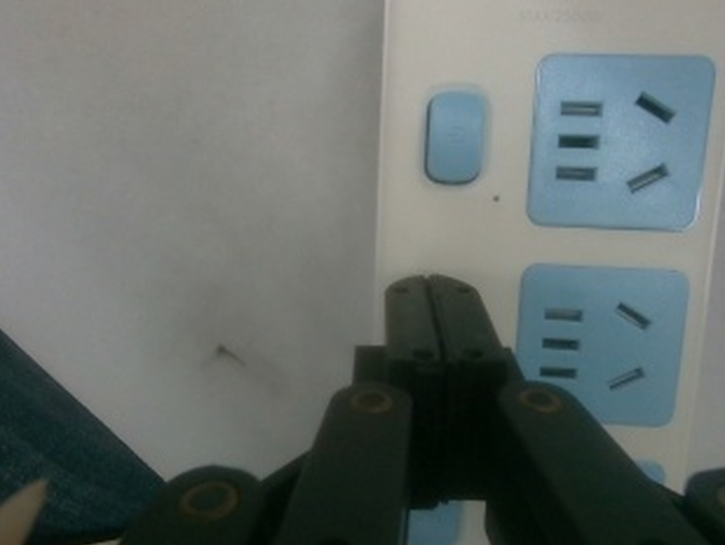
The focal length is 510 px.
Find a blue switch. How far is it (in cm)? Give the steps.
Pixel: (456, 109)
Opposite edges: (453, 184), (457, 93)
Size in pixels = sqrt((457 - 453)^2 + (184 - 93)^2) = 91 px
Real size ≈ 1.8 cm
Depth = focal length * real size / size in pixels = 510 * 1.8 / 91 = 10.1 cm
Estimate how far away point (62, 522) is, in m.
0.212
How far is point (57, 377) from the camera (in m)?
0.156
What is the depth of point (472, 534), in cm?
10.0
